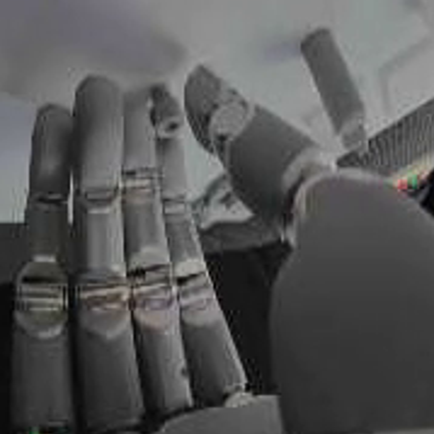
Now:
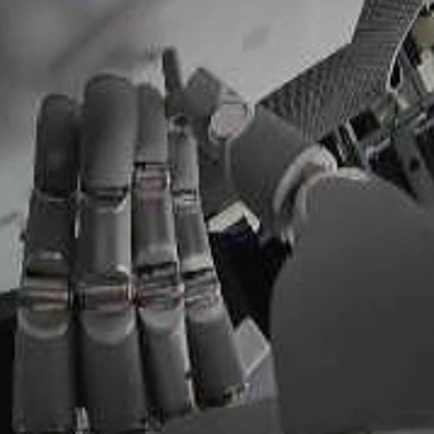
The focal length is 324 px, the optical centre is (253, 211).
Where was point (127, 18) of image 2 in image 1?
[425, 44]
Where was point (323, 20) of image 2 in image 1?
out of view
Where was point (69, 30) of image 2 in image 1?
[405, 47]
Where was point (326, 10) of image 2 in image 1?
out of view
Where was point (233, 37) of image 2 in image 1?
out of view
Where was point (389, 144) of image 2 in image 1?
out of view
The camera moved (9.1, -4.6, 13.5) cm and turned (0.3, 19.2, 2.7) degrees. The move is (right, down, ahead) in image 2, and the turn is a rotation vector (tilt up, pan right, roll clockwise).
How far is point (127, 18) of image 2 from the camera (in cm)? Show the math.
In image 1: (425, 44)
Lens distortion: too large to triangulate
Depth ≈ 10.2 cm
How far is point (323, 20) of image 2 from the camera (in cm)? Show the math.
In image 1: out of view, so can't triangulate
Depth ≈ 19.1 cm
